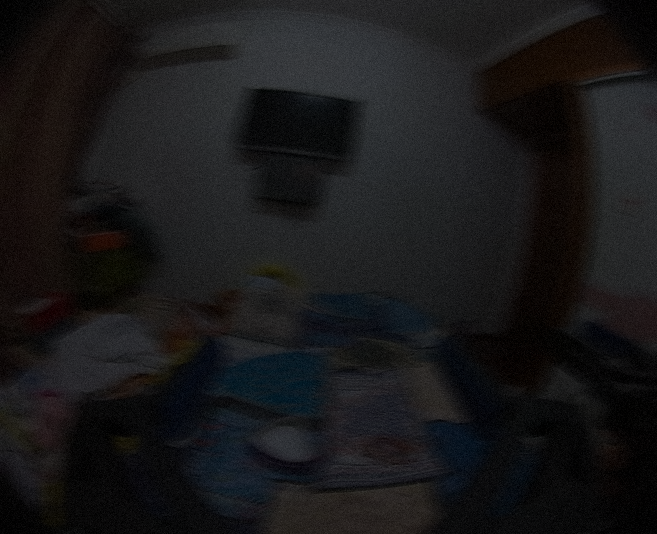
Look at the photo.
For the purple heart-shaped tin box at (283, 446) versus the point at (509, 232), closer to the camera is the purple heart-shaped tin box at (283, 446).
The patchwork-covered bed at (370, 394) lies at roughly 17.4 inches from the camera.
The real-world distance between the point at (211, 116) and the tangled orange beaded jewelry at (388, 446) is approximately 75.3 inches.
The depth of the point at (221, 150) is 57.2 inches.
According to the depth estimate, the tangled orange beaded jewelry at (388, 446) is 11.6 inches from the camera.
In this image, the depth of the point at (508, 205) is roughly 70.9 inches.
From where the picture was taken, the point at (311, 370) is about 21.1 inches away.
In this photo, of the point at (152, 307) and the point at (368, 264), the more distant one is the point at (368, 264).
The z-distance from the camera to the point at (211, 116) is 54.6 inches.
